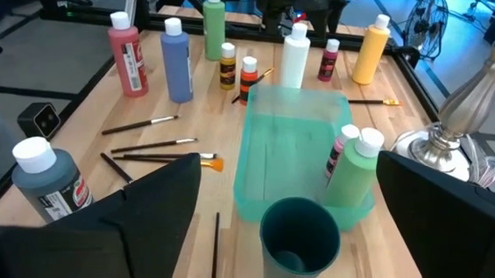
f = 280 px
To bring the pink paint bottle seen at (350, 130) horizontally closer to the purple bottle seen at (174, 39), is moving it leftward in the image the wrong way?
1. yes
2. no
Answer: 2.
Listing them left to right as the camera sees them, which should I name first, the pink paint bottle seen at (350, 130) or the purple bottle seen at (174, 39)?
1. the purple bottle
2. the pink paint bottle
Answer: 1.
